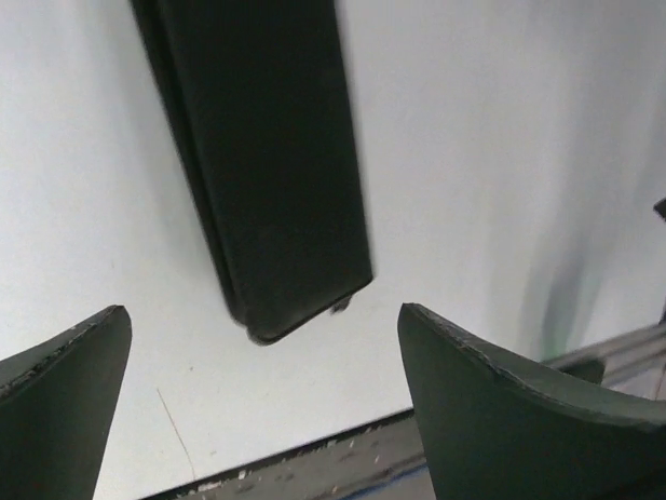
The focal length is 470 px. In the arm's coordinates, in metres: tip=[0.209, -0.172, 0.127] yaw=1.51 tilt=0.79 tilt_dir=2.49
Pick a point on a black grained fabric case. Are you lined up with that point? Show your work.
Black grained fabric case: pixel (244, 54)
Spot straight below the gripper: (160, 251)
Offset right in the image ~ 0.044 m
Offset up in the image ~ 0.098 m
Image right, in the arm's axes = (cos(yaw), sin(yaw)) = (cos(1.51), sin(1.51)) = (0.061, 0.998)
Image up, in the arm's axes = (-sin(yaw), cos(yaw)) = (-0.998, 0.061)
Move = offset right * image right + offset up * image up = 0.044 * (0.061, 0.998) + 0.098 * (-0.998, 0.061) = (-0.095, 0.050) m
Goal = tip + move = (0.209, -0.172) + (-0.095, 0.050) = (0.114, -0.122) m
Distance to move = sqrt((-0.095)**2 + 0.050**2) = 0.107 m
Lined up (within 0.02 m)? 0.107 >= 0.02, so no
